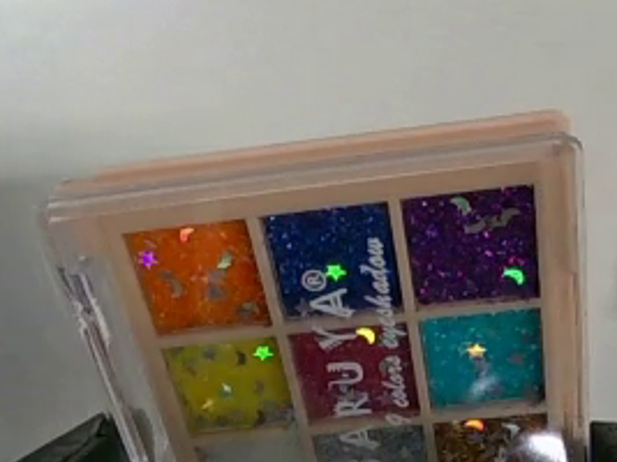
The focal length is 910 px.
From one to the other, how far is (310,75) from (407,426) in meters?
0.161

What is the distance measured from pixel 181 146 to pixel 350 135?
0.180 ft

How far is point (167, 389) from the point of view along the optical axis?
0.134 m

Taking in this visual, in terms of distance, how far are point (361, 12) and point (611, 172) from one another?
131 mm

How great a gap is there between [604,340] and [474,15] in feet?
0.504

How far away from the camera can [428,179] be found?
0.380 ft

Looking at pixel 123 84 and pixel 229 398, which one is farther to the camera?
pixel 123 84

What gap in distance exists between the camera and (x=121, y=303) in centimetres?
12.8

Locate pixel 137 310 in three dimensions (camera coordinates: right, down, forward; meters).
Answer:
(-0.024, 0.011, 0.128)

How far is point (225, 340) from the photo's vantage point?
0.129 metres

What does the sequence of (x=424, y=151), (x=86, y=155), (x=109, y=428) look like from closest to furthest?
(x=424, y=151), (x=109, y=428), (x=86, y=155)

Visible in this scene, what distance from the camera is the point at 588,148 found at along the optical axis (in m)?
0.341

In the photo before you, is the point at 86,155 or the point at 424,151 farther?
the point at 86,155

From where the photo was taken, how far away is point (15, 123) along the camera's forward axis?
23.6 cm

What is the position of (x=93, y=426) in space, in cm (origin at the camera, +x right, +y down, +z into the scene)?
(-3.2, 3.0, 13.8)

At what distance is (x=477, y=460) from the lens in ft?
0.442

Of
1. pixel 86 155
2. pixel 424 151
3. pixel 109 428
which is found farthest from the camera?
pixel 86 155

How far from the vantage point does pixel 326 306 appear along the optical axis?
4.91 inches

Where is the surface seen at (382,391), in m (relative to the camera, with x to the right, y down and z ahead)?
(0.011, 0.023, 0.130)

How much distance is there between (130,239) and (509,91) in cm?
21.8

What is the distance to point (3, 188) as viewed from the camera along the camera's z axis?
0.238 meters

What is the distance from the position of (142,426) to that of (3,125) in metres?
0.123
